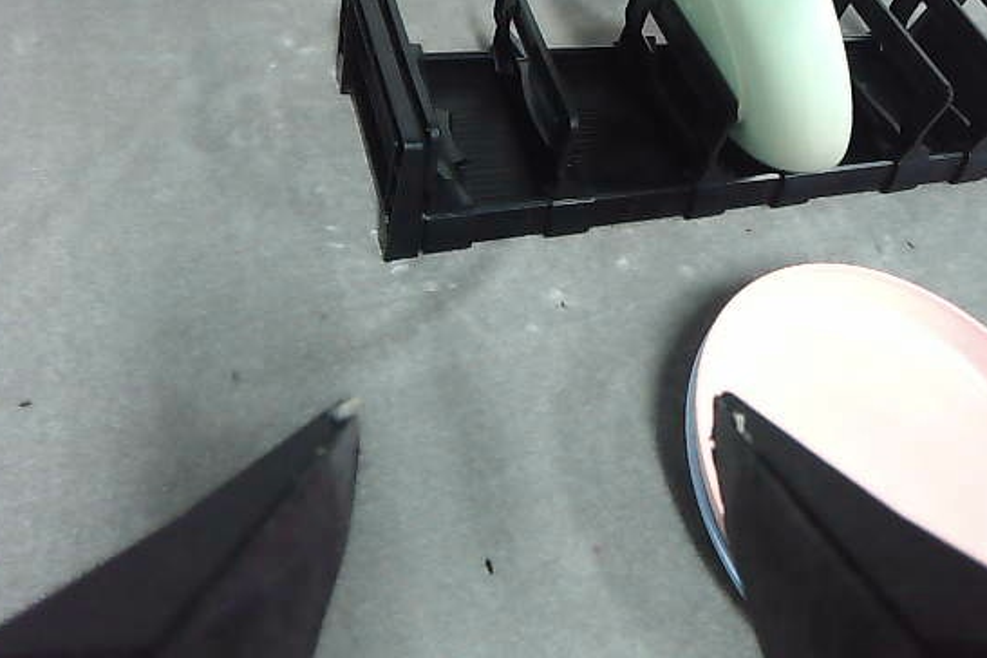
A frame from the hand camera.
The axial distance from the jaws to the pink plate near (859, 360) is 0.249 m.
Along the tool axis, the black rack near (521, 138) sits beyond the tool tip by 0.313 m.
With respect to the gripper tips, the lateral displacement of the black rack is 0.010 m to the left.
I need to move sideways to line up with the pink plate, and the move is 0.156 m to the right.
